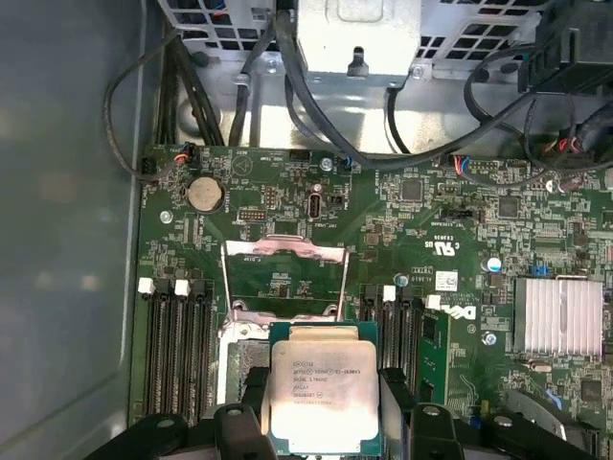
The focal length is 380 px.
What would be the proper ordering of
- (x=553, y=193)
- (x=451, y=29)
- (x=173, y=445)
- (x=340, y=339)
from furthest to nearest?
(x=553, y=193) → (x=451, y=29) → (x=340, y=339) → (x=173, y=445)

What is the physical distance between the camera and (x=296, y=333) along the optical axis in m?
0.158

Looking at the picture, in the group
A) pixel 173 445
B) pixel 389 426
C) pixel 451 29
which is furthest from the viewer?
pixel 451 29

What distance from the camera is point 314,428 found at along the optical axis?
0.490ft

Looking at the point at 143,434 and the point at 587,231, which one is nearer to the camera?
the point at 143,434

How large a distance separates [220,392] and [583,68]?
0.790ft

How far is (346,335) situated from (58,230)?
0.423 ft

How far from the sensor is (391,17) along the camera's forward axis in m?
0.148

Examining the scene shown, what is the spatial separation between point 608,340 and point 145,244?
11.08 inches

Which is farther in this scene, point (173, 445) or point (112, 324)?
point (112, 324)

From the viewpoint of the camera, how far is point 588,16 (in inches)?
6.05

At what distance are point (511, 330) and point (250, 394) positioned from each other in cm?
17.1

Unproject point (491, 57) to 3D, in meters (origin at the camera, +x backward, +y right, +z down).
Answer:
(-0.220, 0.110, -0.104)

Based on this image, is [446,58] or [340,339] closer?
[340,339]

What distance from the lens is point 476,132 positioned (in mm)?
212

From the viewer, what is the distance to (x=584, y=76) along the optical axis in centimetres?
16.3

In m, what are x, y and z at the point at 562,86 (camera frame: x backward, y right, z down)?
(-0.174, 0.120, -0.068)

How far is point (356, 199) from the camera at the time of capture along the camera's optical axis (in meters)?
0.228

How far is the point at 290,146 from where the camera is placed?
0.244 metres

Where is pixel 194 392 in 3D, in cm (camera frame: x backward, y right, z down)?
(-22.3, -6.4, 9.3)

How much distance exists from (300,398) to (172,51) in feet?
0.698

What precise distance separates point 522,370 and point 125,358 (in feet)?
0.766

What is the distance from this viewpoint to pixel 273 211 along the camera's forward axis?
228mm
